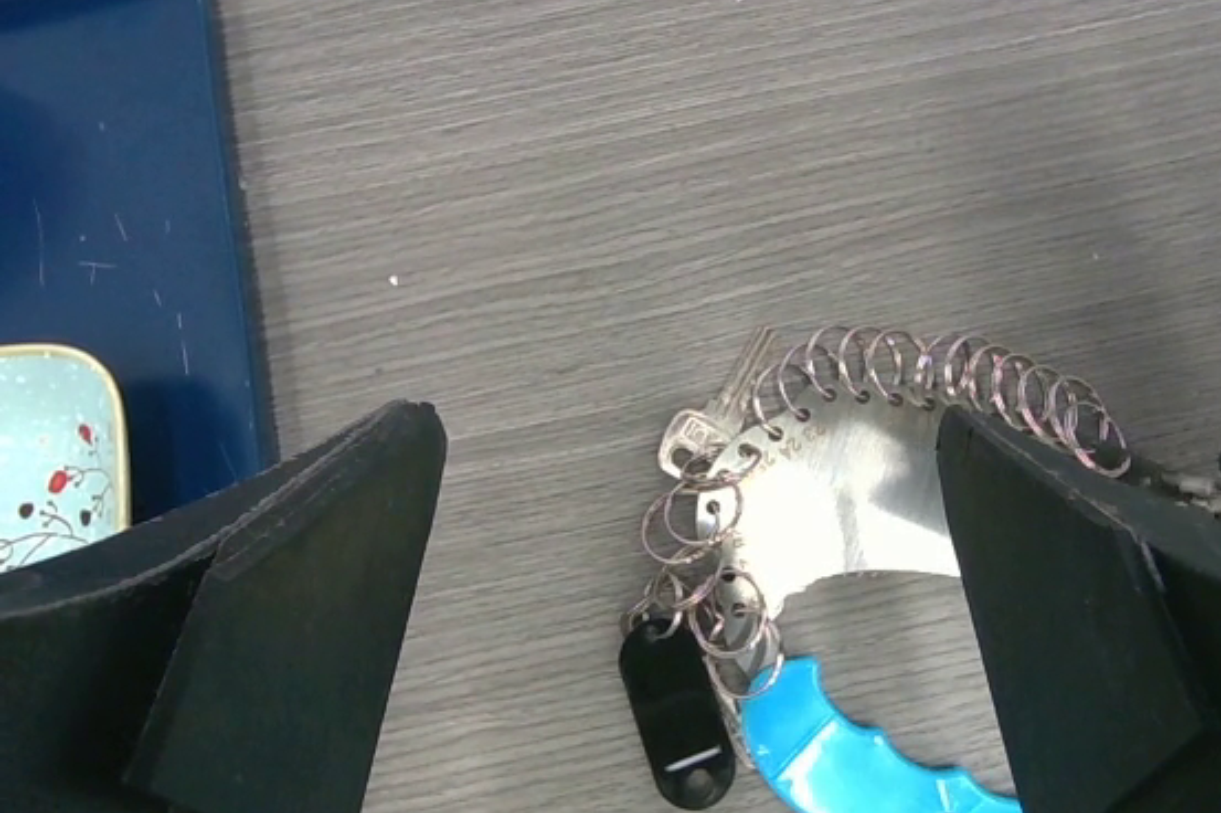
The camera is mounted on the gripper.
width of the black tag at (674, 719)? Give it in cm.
About 2.2cm, judging by the image.
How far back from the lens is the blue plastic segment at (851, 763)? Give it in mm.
Roughly 220mm.
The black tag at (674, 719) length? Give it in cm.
Probably 4.8cm.
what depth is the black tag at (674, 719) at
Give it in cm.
It's roughly 22.3cm from the lens.
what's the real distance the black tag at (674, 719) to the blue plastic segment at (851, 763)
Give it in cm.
Just about 4.6cm.
